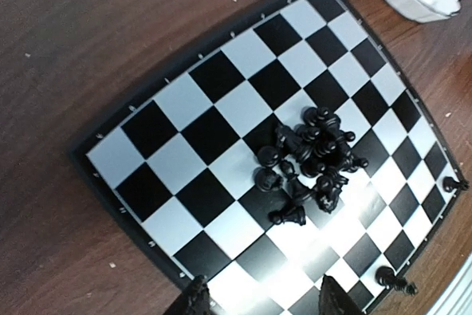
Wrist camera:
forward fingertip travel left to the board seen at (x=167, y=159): 9.8cm
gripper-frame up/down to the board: 0.6cm up
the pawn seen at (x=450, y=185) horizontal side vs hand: right
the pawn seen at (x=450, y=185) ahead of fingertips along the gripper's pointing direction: 14.2cm
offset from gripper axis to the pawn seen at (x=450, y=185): 20.1cm right, 4.7cm down
